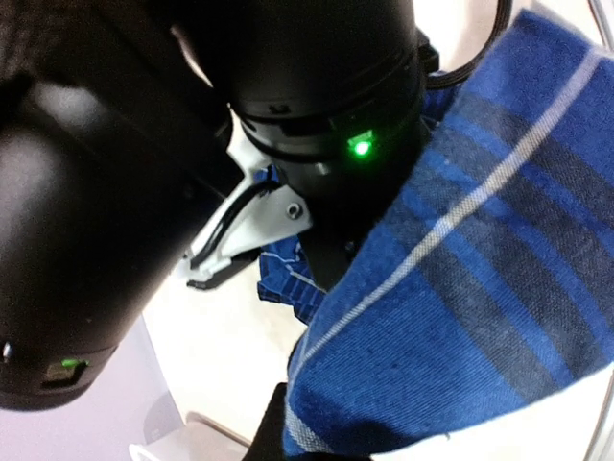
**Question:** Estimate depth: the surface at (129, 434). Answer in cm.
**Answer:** 51.9

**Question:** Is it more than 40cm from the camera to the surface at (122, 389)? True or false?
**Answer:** true

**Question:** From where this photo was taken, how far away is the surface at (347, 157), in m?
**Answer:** 0.084

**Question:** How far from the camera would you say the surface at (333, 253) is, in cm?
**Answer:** 12.3

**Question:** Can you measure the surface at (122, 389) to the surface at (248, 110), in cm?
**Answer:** 68.0

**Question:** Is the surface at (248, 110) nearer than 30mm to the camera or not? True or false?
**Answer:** false

